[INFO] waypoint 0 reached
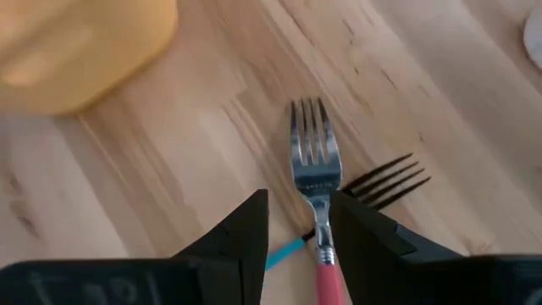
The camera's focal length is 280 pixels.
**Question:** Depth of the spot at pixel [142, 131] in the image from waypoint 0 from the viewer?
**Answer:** 7.2 in

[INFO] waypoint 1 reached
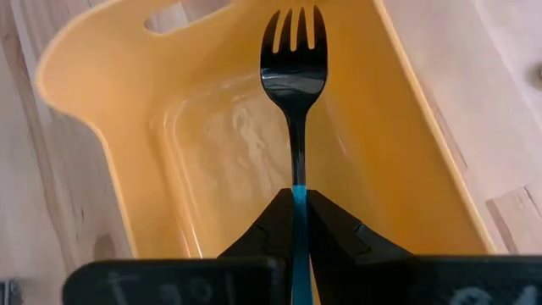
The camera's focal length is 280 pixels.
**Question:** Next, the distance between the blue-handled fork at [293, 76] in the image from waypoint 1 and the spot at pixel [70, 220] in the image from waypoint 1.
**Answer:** 7.7 in

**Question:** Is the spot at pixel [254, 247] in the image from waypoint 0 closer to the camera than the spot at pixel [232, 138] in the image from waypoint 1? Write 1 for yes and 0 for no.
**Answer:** 1

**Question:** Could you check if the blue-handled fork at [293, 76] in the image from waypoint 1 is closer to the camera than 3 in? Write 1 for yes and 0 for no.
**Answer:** 0

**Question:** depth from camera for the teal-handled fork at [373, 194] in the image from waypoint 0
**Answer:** 6.4 in

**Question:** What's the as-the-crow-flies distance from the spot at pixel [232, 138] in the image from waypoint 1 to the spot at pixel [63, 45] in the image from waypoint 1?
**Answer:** 3.8 in

